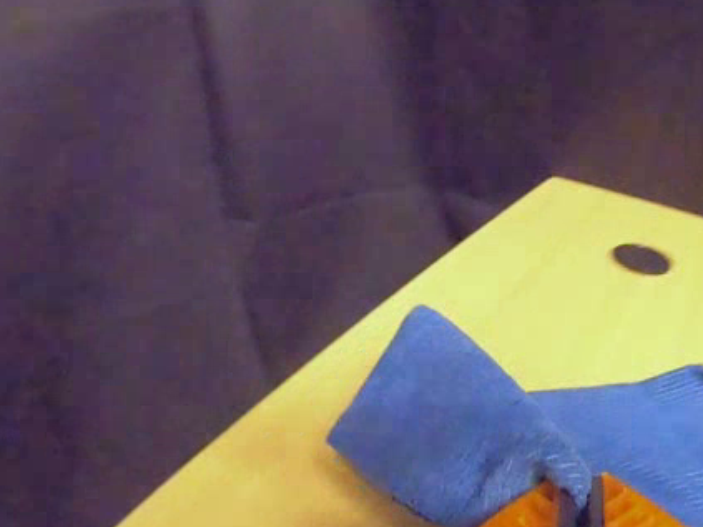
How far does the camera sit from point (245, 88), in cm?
Somewhere near 47.2 cm.
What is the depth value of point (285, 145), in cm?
Looks like 51.6 cm.
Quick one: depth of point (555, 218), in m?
The camera is 0.417 m from point (555, 218).
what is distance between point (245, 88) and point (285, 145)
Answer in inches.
Straight line: 3.1 in.
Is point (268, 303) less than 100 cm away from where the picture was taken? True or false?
True
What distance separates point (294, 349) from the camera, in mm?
586 mm or so.
